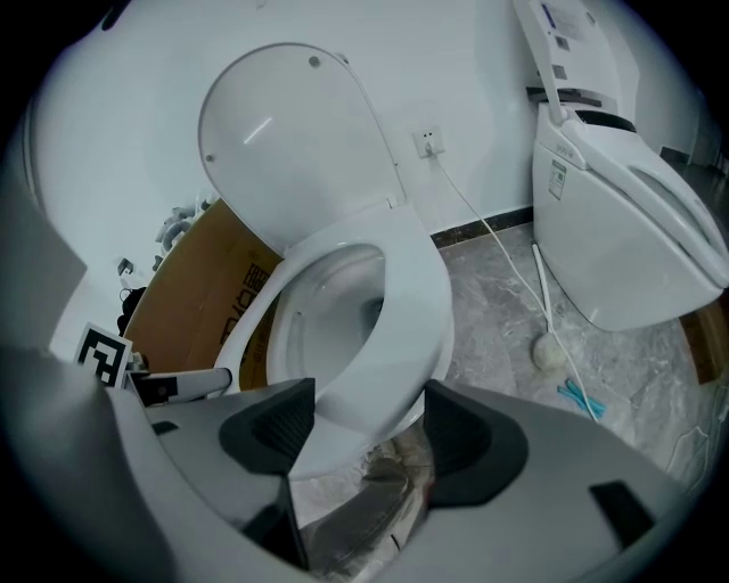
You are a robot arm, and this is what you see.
> Find the distance between the spot at pixel (424, 180) and the point near (330, 322). Report lengths in centimeters. Number only.
54.4
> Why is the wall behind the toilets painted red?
It isn't red; the wall is white.
> If I'm looking through this camera, how far away is the point near (330, 322) (centimeters)? Number only.
43.6
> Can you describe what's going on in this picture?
A gripper with dark fingertips is reaching toward a white toilet whose lid is up, in a room with white walls and a grey marbled floor. A second white toilet stands to the right, and a brown cardboard sheet or box with dark printing is on the left. A white cord runs from a wall outlet down to the floor, near a toilet brush and a small blue item.
